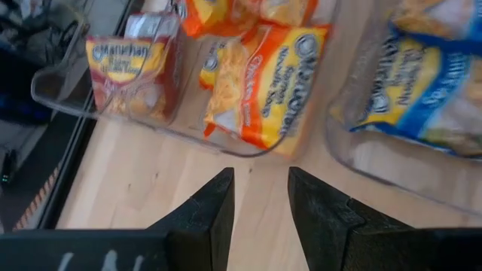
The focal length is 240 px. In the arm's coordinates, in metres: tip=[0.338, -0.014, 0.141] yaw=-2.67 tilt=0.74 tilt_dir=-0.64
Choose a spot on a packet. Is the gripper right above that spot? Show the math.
Packet: at (424, 108)
Where the gripper would land: (311, 198)
Error right in the picture ≈ 0.098 m
Error up in the picture ≈ 0.065 m
Picture right, in the arm's axes = (cos(yaw), sin(yaw)) = (cos(-2.67), sin(-2.67)) = (-0.891, -0.454)
Picture up, in the arm's axes = (-sin(yaw), cos(yaw)) = (0.454, -0.891)
Move = error right · picture right + error up · picture up = 0.098 · (-0.891, -0.454) + 0.065 · (0.454, -0.891) = (-0.058, -0.102) m
New position = tip + move = (0.338, -0.014) + (-0.058, -0.102) = (0.280, -0.116) m
Length of the move = √((-0.058)² + (-0.102)²) = 0.117 m
Lined up (within 0.02 m)? 0.117 ≥ 0.02, so no
